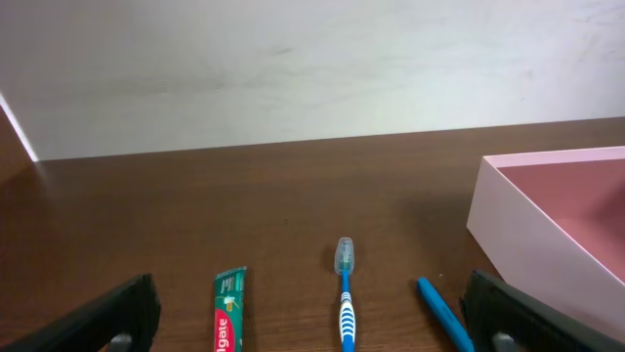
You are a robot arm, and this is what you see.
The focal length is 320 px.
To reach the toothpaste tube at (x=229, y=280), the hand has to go left.
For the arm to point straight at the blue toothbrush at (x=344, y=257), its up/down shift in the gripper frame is 14.1 cm down.
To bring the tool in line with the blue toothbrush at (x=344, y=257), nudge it right.
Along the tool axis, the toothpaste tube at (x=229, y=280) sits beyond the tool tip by 16.3 cm.
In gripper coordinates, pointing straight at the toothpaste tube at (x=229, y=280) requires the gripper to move down.
